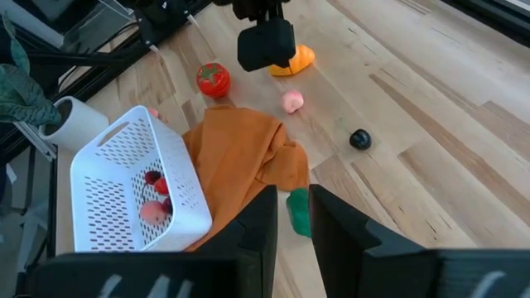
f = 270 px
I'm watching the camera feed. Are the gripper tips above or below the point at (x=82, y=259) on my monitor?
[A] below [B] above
B

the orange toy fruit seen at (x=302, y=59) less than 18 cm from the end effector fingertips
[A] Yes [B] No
B

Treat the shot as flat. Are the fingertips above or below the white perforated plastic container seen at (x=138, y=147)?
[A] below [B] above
A

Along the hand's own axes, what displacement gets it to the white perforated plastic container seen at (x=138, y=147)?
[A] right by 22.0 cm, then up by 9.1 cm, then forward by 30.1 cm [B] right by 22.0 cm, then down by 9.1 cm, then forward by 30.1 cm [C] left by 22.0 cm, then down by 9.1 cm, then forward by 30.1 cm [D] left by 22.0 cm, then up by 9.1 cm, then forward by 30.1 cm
C

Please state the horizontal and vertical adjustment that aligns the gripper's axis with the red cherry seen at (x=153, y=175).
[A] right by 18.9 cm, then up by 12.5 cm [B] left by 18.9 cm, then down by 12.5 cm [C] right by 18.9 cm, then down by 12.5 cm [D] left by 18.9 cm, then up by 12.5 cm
B

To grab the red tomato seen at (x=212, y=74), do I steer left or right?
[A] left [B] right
A

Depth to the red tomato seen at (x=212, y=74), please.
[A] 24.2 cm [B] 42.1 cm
B

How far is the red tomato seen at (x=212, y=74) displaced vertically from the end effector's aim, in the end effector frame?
Up by 1.7 cm

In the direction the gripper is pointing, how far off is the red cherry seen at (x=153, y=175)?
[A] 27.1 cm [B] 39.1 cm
A

